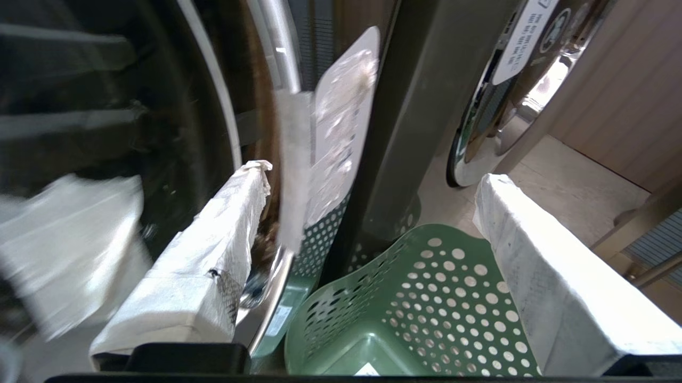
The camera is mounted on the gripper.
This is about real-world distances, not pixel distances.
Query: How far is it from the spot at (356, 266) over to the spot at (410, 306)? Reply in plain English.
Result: From the spot at (356, 266) to the spot at (410, 306) it is 0.164 m.
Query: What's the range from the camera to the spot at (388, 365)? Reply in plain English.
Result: The spot at (388, 365) sits 0.634 m from the camera.
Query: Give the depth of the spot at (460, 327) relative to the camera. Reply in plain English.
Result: Relative to the camera, the spot at (460, 327) sits at a depth of 0.521 m.
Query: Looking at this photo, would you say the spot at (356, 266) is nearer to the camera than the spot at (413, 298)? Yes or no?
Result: Yes
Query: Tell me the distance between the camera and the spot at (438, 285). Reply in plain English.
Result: The spot at (438, 285) appears at a camera distance of 0.517 m.
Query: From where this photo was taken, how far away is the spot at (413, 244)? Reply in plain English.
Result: In camera coordinates, the spot at (413, 244) has a depth of 0.509 m.
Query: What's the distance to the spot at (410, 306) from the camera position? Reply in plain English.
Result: The spot at (410, 306) has a depth from the camera of 0.563 m.
